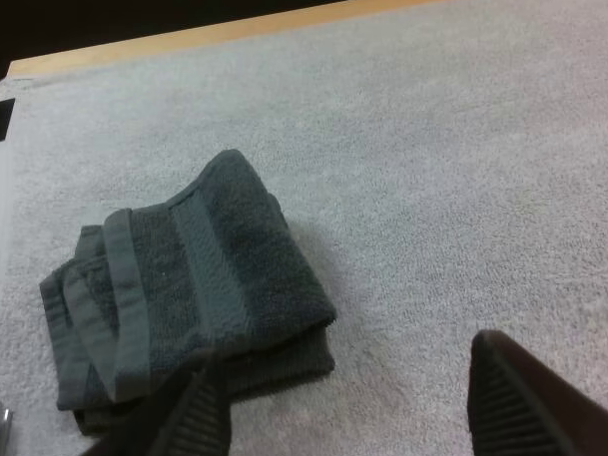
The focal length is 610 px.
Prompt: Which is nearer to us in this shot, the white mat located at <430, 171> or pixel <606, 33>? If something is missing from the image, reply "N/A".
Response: The white mat located at <430, 171>

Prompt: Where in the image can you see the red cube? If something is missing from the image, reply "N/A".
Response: N/A

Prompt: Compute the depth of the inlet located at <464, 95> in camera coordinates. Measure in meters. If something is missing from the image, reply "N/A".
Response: N/A

